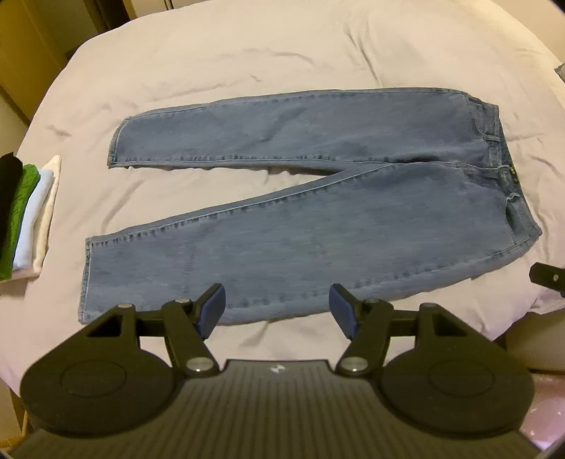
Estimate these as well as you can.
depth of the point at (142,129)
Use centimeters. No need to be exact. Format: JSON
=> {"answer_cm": 52}
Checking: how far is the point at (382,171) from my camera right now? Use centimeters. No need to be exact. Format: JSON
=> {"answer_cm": 44}
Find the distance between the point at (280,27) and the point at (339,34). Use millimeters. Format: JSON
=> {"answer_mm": 203}
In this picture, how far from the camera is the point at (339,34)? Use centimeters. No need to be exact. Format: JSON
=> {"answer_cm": 69}
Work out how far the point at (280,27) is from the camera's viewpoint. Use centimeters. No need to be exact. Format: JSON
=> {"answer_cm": 71}
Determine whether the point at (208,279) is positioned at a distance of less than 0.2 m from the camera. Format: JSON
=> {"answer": false}
